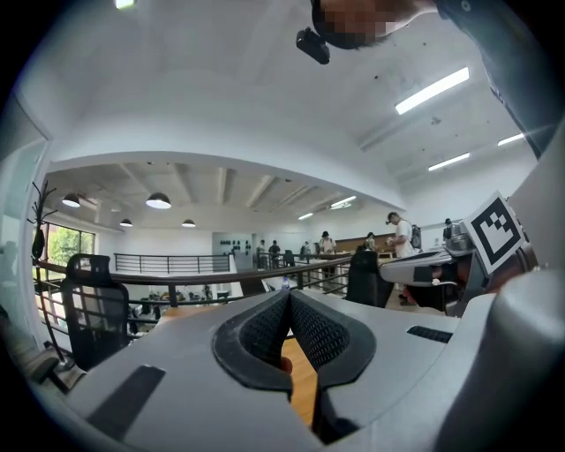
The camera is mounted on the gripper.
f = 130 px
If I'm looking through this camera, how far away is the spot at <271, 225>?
698.7 cm
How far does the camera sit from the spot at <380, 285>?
81.2 cm
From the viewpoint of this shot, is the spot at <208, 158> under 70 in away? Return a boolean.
true
